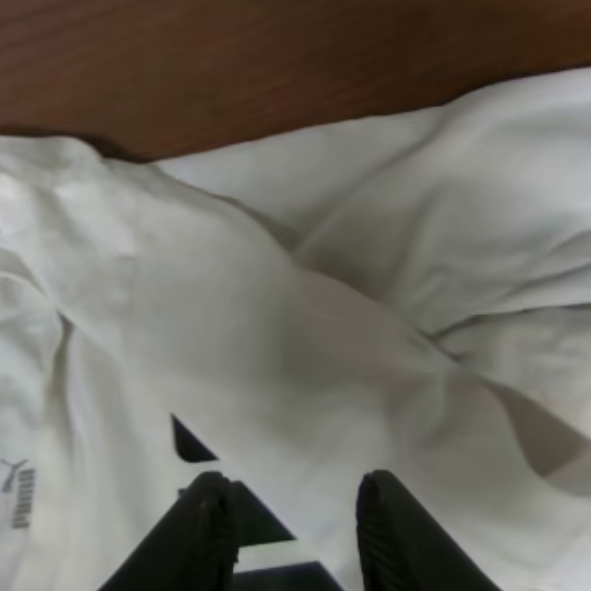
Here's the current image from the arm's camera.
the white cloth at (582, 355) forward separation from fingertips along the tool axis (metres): 0.089
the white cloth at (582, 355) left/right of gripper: right
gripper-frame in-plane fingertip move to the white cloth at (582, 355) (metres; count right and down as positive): [0.092, 0.027]
